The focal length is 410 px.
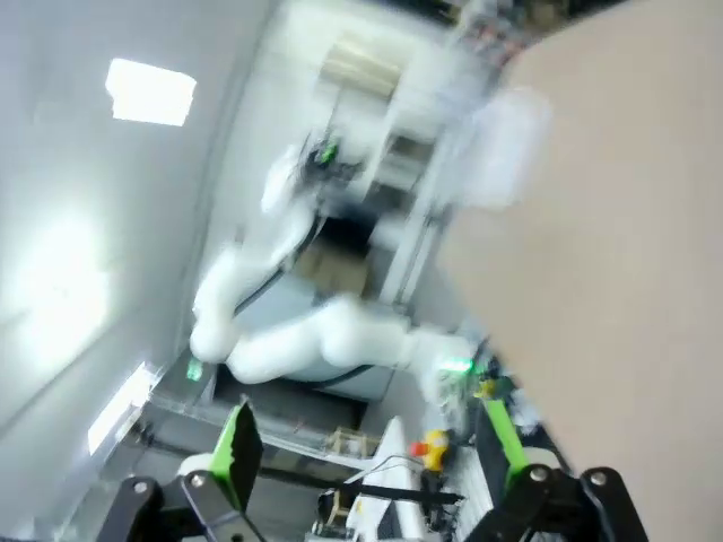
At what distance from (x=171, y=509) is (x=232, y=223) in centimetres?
420.9

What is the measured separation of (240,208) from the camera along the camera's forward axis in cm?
399.2

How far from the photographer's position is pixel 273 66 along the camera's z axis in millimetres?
3597

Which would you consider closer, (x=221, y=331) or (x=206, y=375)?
(x=221, y=331)

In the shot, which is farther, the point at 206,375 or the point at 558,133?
the point at 206,375

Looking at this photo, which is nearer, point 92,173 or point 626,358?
point 626,358

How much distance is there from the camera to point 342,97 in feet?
12.189

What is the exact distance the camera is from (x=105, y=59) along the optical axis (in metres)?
1.621

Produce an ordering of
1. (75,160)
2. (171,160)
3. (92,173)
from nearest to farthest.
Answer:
(75,160) → (92,173) → (171,160)

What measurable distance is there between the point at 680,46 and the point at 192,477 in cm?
57.5

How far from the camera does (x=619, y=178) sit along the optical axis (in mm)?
420

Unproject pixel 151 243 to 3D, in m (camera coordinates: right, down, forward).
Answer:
(-1.665, -0.329, 2.931)

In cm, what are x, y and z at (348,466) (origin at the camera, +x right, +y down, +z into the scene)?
(-4.2, 49.6, 104.8)

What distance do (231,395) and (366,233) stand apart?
8.520 feet

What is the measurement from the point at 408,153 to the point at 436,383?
3.306m

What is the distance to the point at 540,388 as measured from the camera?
0.474 m

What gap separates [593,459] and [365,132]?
152.25 inches

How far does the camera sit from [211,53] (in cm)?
271.8

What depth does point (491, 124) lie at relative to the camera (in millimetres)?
913

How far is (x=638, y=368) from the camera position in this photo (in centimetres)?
32.2

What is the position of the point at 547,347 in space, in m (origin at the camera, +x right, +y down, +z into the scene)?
(0.236, 0.080, 0.489)

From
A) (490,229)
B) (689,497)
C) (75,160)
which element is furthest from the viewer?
(75,160)

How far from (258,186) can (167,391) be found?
7.417 feet
